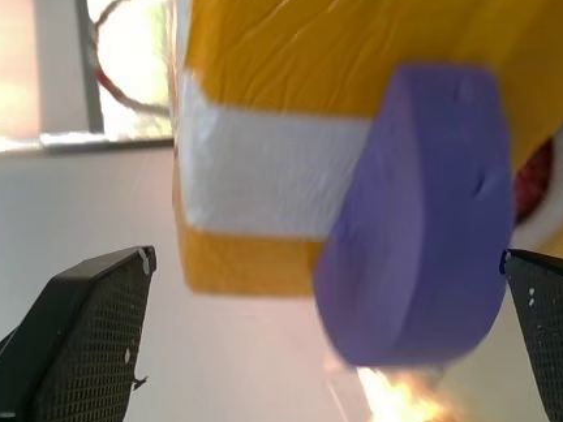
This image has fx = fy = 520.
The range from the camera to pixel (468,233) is 10 cm.
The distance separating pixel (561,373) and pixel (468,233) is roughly 3 cm.
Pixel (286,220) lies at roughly 14 cm from the camera.
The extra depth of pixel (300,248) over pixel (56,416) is 9 cm.
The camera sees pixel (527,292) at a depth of 10 cm.
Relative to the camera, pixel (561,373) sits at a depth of 8 cm.
